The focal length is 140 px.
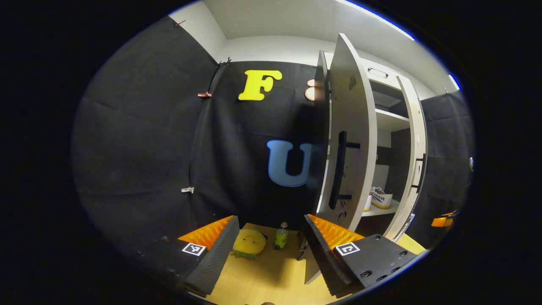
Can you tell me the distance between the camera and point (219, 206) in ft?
2.686

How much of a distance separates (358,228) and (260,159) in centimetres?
71.9

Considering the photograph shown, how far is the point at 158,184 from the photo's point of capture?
49.7 centimetres

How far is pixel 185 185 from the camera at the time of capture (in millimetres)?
704

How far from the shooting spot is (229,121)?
0.843 meters

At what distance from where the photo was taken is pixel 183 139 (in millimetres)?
678

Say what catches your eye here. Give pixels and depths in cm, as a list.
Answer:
- small bottle [280,238]: 51.4 cm
- yellow plush toy [249,242]: 46.3 cm
- white shelf [377,209]: 36.7 cm

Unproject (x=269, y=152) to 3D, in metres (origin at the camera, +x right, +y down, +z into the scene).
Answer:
(-0.004, -0.006, 0.809)

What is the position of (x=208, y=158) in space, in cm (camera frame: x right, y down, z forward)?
(-40.2, 3.7, 81.9)

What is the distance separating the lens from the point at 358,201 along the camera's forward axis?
15.8cm

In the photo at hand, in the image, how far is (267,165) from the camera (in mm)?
807

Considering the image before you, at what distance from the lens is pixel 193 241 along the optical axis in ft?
0.243

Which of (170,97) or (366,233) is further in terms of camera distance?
(170,97)

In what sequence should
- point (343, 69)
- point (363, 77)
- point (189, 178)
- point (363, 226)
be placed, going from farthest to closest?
point (189, 178) → point (363, 226) → point (343, 69) → point (363, 77)

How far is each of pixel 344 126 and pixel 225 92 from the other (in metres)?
0.870

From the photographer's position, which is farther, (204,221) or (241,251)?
(204,221)

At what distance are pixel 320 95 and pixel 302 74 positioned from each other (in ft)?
1.744

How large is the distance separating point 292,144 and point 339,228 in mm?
718
